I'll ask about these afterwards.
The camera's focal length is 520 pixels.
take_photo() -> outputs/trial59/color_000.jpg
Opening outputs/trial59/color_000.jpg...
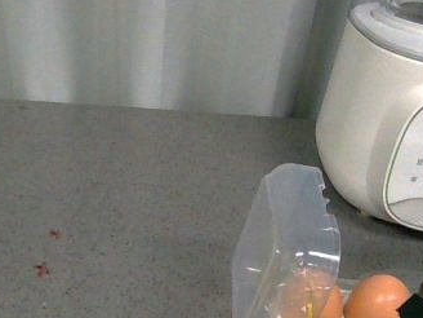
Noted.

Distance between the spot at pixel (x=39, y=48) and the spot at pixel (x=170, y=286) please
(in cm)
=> 40.8
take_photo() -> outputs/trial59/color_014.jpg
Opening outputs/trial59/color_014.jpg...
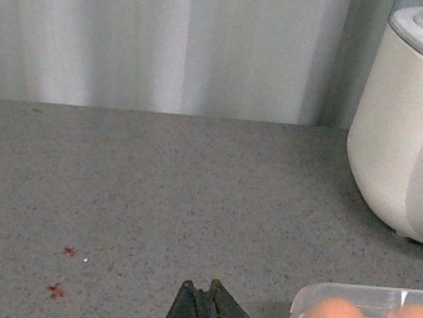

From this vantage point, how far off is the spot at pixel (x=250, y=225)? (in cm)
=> 48.0
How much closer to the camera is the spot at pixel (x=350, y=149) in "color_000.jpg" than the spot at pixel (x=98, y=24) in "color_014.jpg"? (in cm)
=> 12.7
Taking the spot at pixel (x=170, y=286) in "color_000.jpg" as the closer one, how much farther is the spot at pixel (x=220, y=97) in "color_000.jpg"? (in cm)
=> 30.6
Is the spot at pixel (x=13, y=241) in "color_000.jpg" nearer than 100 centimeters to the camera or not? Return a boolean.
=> true
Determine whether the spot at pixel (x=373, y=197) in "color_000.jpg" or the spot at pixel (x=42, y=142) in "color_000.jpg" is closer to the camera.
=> spot at pixel (x=373, y=197) in "color_000.jpg"
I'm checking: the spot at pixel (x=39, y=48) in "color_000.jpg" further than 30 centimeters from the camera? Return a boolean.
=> true
